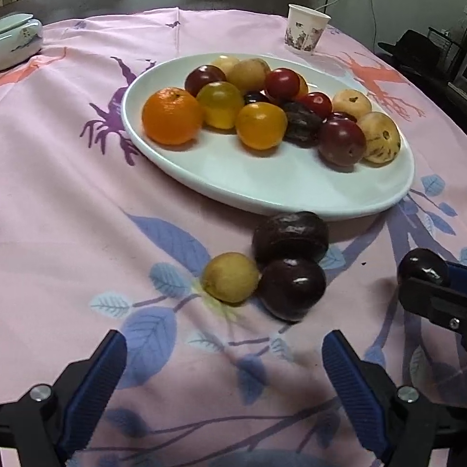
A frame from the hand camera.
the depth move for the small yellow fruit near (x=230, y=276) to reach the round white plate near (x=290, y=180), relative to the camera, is farther
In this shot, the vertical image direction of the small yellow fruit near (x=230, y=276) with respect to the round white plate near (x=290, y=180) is down.
